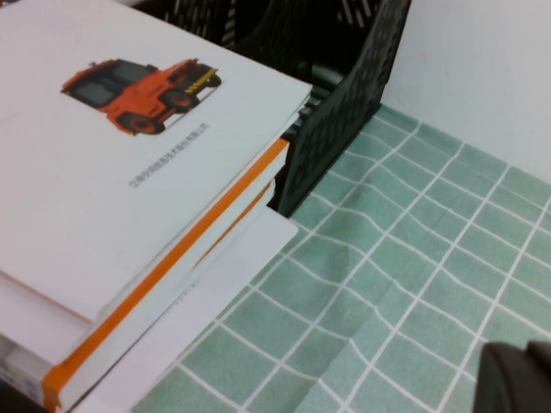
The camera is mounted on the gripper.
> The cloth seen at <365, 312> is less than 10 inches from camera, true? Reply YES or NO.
NO.
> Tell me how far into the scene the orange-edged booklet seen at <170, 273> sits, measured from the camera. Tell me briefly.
Its depth is about 10 inches.
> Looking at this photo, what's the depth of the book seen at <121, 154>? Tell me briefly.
It's roughly 11 inches from the lens.
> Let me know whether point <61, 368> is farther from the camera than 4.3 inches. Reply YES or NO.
YES.
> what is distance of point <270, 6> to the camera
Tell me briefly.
I'd say 18 inches.
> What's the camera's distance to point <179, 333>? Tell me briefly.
About 11 inches.
